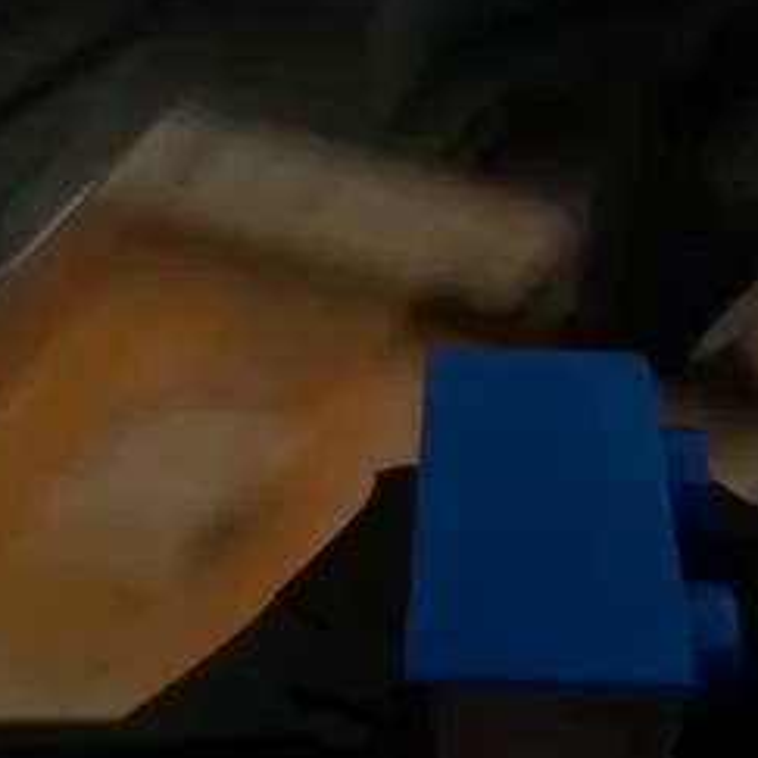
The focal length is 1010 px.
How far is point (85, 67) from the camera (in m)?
2.858
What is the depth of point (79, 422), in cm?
51.6
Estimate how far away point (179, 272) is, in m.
0.612
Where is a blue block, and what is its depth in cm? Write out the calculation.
Location: (544, 563)
Endpoints: (416, 519), (672, 519)
Apparent size = 672 - 416 = 256 px
Physical size: about 1.9 cm
Distance = focal length * physical size / apparent size = 1010 * 1.9 / 256 = 7.5 cm
